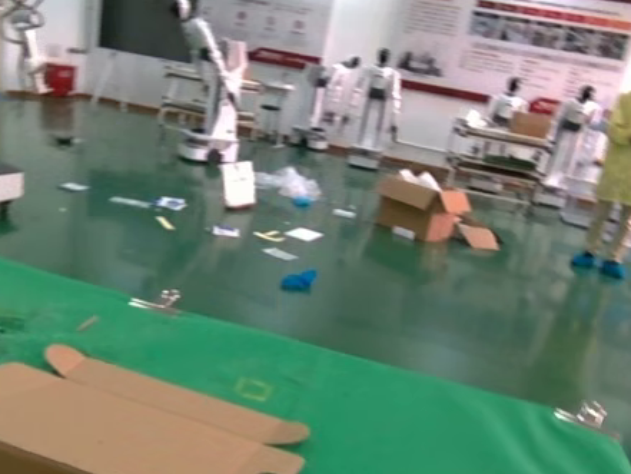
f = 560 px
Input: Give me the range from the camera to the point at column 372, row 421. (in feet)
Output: Roughly 2.1ft.
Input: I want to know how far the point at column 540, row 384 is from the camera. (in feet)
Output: Roughly 8.3ft from the viewpoint.
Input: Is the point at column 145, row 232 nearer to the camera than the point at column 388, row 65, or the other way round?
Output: The point at column 145, row 232 is nearer.
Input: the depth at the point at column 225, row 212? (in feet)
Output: Maybe 13.7ft.
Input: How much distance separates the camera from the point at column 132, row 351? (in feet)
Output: It's about 2.2ft away.
